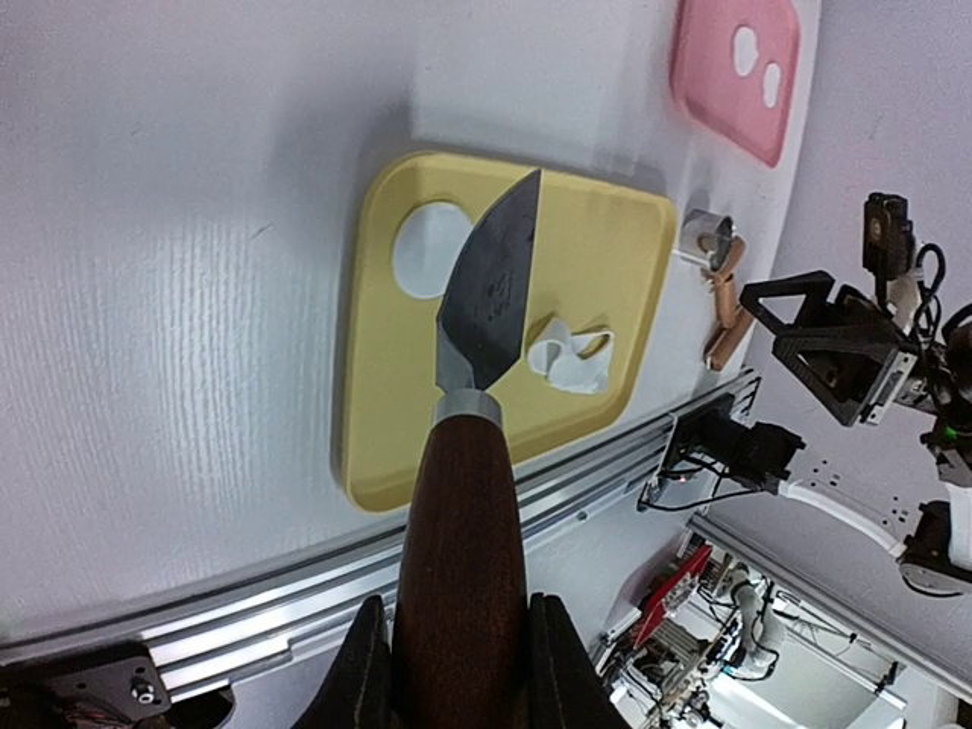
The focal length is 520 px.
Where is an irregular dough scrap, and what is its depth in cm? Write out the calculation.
Pixel: (570, 354)
Edges: (562, 391), (575, 337)
Span in pixels = sqrt((575 - 562)^2 + (391 - 337)^2) = 56 px
Actual span ≈ 4.5 cm
Distance from the camera = focal length * actual span / span in pixels = 520 * 4.5 / 56 = 41.8 cm
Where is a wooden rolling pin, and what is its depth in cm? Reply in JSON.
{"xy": [725, 304], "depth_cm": 56.9}
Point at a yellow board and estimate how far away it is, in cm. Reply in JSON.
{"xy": [388, 427], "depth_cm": 31.1}
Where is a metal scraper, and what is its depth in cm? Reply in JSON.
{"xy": [489, 290], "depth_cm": 17.6}
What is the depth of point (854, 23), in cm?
52.6
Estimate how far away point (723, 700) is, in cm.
378.1
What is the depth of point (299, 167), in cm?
21.5
